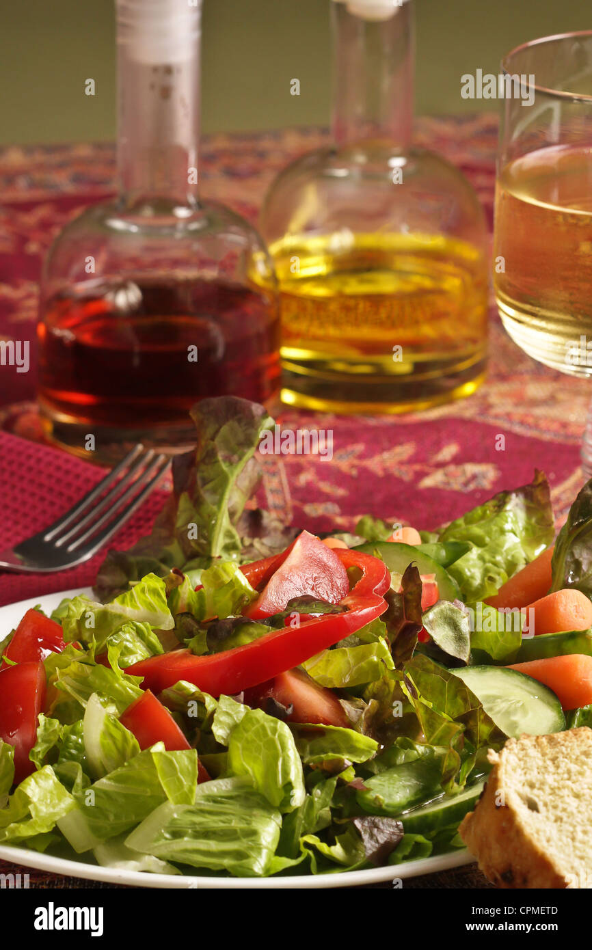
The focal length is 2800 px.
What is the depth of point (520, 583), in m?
0.95
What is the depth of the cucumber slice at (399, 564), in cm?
94.1
